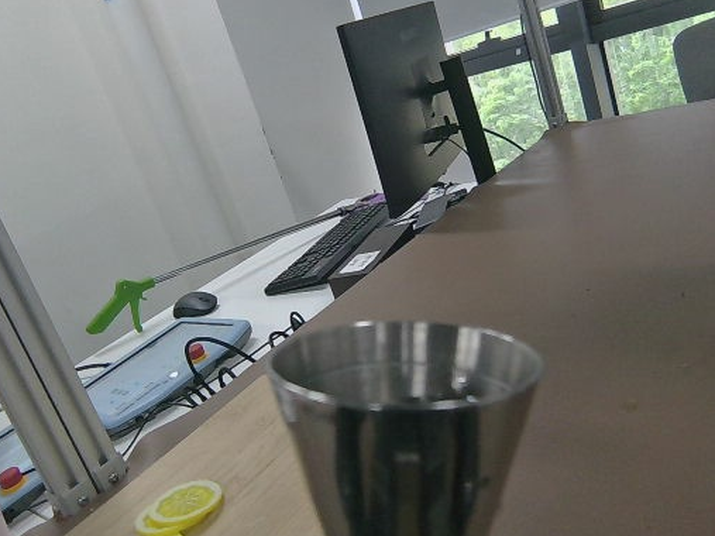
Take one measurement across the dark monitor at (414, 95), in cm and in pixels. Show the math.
Real size ≈ 31.2 cm
Edge pixels: (390, 12), (438, 178)
Apparent size = √((438 - 390)² + (178 - 12)²) = 173 px
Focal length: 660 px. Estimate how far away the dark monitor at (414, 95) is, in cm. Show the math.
Depth = focal length · real size / apparent size = 660 · 31.2 / 173 = 119.0 cm
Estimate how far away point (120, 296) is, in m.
1.357
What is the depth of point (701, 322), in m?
0.564
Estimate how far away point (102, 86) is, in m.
2.783
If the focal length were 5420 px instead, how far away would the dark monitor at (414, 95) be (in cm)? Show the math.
Depth = focal length · real size / apparent size = 5420 · 31.2 / 173 = 977.5 cm
